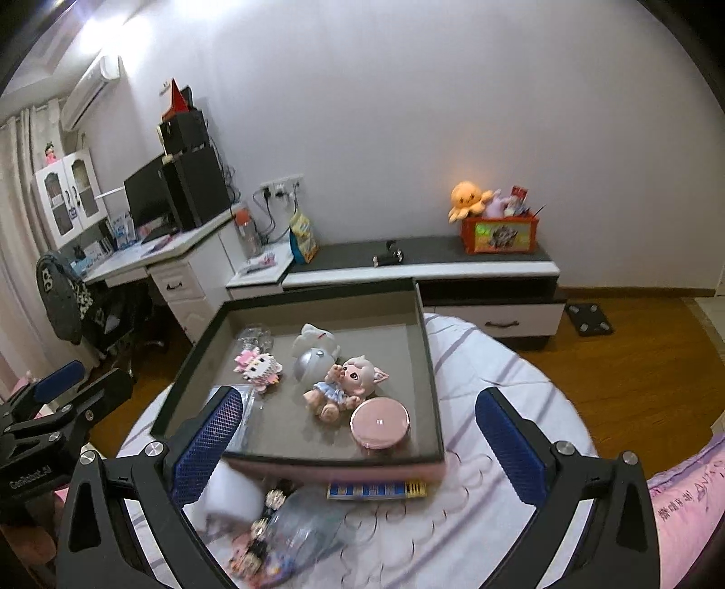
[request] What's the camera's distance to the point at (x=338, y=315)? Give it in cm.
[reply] 38.3 centimeters.
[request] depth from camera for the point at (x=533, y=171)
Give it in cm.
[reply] Depth: 100.0 centimeters.
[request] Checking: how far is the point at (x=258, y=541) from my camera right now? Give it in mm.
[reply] 147 millimeters, roughly.
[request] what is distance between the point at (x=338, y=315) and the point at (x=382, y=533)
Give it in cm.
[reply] My estimate is 27.7 centimeters.
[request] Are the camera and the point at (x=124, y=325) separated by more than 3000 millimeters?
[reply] no
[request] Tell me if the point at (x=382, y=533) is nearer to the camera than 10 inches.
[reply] yes
